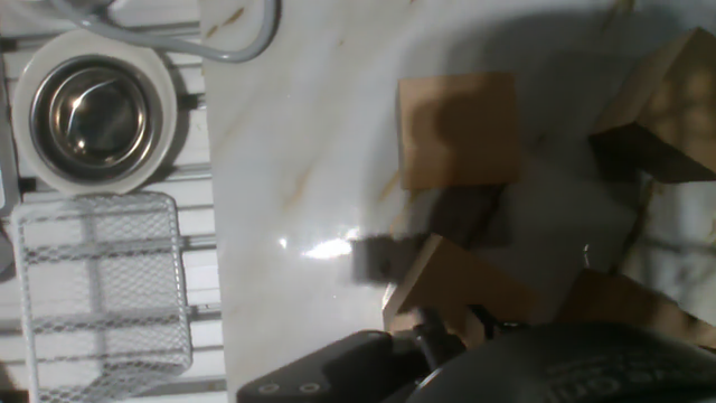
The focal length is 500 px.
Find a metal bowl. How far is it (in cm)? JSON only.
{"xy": [95, 111], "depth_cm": 31.7}
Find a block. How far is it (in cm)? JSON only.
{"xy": [459, 108], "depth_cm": 26.4}
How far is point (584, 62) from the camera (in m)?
0.321
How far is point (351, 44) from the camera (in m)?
0.325
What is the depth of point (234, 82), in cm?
32.7
